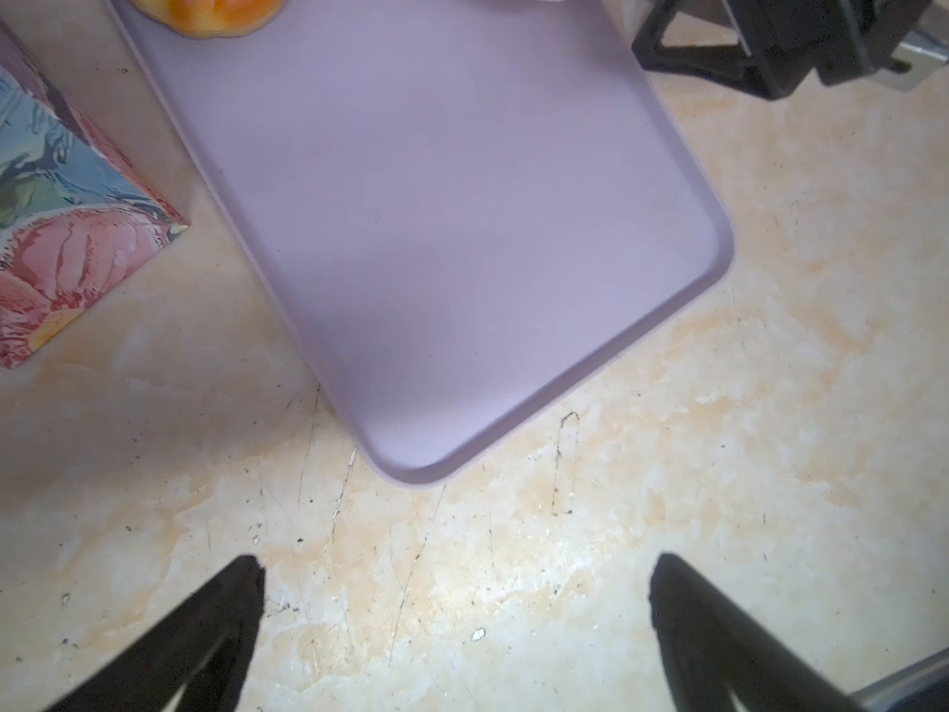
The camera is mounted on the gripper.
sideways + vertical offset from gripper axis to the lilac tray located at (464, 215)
0.8 cm right, 4.7 cm up
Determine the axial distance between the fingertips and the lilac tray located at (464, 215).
Around 19.2 cm
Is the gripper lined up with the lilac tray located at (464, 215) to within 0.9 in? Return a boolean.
False
